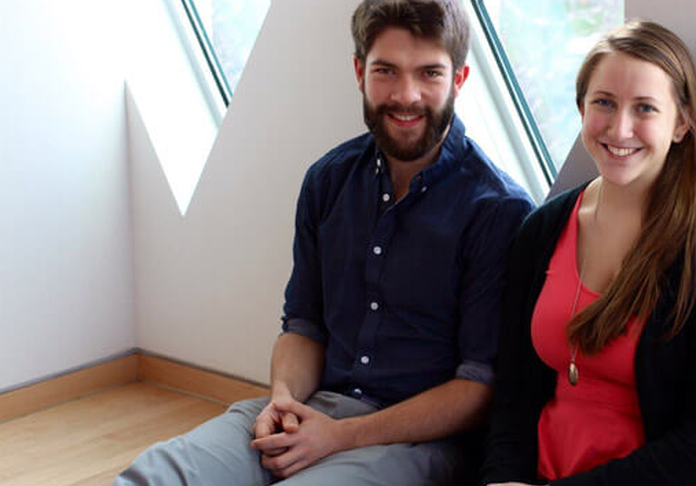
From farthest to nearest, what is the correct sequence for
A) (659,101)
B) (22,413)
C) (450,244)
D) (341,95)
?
(22,413), (341,95), (450,244), (659,101)

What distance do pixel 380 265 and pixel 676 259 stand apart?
0.66m

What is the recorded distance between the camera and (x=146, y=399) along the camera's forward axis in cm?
336

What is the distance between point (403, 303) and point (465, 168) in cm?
32

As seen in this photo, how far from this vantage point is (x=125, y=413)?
324 centimetres

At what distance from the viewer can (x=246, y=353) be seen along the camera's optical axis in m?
3.17

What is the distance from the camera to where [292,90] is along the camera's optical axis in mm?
2851

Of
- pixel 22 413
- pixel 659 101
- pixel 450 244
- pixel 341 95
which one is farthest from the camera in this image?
pixel 22 413

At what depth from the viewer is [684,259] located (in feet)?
5.31

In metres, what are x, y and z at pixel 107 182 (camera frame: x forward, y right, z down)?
(3.41, -0.86, -0.22)

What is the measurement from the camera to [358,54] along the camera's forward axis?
2.13 meters

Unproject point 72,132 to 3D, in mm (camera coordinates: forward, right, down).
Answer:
(3280, -950, -379)

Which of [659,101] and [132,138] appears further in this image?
[132,138]

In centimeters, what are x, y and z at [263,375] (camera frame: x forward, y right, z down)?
(312, -28, 43)

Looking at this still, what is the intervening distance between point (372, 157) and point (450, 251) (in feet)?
1.08

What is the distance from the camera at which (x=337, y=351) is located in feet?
7.09

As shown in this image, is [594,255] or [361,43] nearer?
[594,255]

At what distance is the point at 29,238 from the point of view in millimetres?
3196

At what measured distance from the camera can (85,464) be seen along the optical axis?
9.35ft

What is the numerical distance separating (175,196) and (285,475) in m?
1.60

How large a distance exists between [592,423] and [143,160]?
2135 millimetres

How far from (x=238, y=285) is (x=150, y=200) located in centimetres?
52

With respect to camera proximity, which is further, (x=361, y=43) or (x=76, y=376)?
(x=76, y=376)
